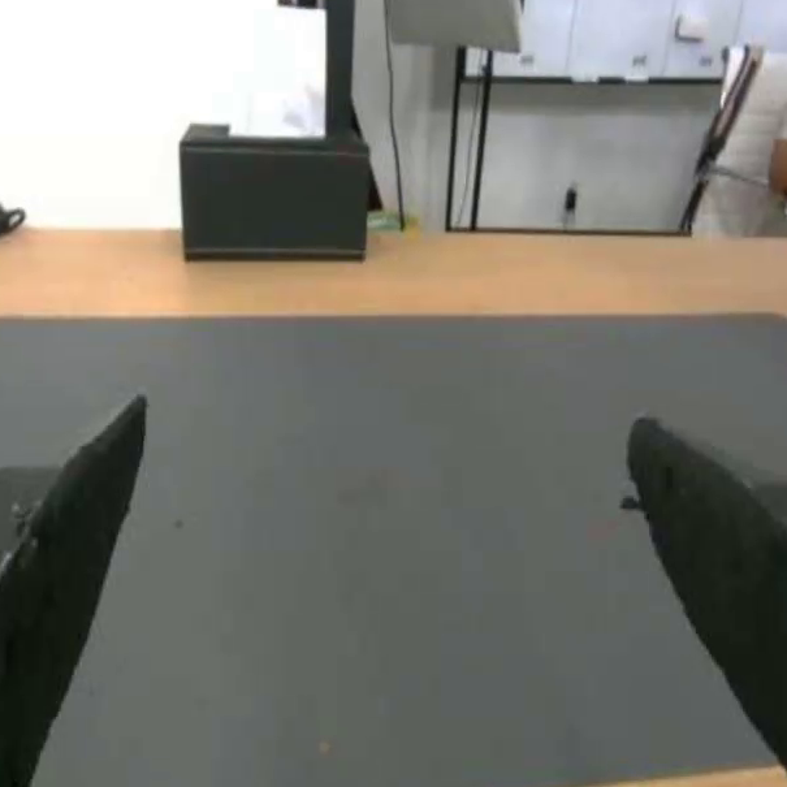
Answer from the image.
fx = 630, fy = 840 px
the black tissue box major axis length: 200 mm
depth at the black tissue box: 687 mm
